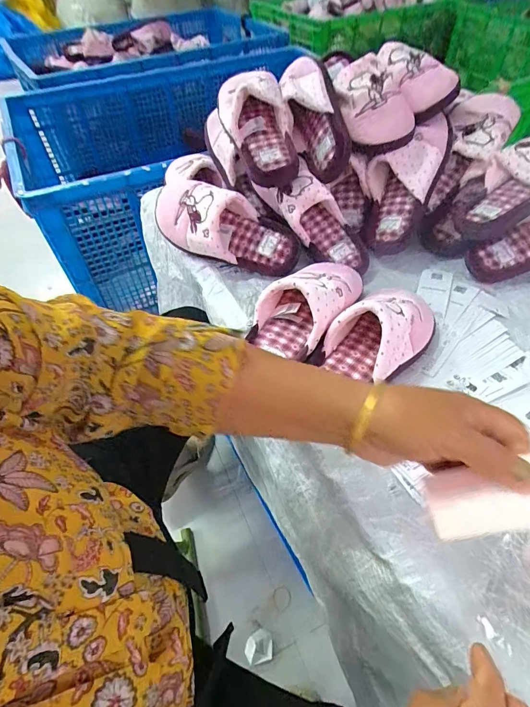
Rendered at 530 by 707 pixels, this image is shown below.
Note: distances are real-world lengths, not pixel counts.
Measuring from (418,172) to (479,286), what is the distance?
192 millimetres

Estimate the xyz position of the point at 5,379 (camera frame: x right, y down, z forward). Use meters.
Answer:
(-0.148, 0.015, 0.212)

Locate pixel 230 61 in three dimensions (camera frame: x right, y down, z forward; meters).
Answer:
(-0.122, -1.034, 1.319)

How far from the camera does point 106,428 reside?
296mm

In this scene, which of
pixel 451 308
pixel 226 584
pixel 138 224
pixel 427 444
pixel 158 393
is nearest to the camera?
pixel 427 444

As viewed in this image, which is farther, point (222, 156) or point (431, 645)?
point (222, 156)

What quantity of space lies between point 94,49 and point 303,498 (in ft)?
5.272

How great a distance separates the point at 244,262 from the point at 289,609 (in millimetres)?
683

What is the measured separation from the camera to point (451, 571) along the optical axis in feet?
1.040

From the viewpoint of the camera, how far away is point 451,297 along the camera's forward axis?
53.3 centimetres

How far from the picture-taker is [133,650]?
226 millimetres

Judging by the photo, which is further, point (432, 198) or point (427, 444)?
point (432, 198)

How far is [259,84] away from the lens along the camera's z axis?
55.2 cm

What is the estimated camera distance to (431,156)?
0.550m

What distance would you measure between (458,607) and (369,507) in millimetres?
98

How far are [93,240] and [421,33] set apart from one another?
2.159 m

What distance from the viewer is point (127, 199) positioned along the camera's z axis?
807 millimetres

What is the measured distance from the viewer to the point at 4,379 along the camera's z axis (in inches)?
8.33

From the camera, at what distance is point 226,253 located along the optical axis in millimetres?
545

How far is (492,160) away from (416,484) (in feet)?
1.631

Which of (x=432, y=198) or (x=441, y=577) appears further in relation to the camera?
(x=432, y=198)

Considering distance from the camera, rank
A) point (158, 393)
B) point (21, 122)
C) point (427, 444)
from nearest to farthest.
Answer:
point (427, 444), point (158, 393), point (21, 122)

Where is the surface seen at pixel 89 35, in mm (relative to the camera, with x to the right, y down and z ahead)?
(-570, -1034, 1209)
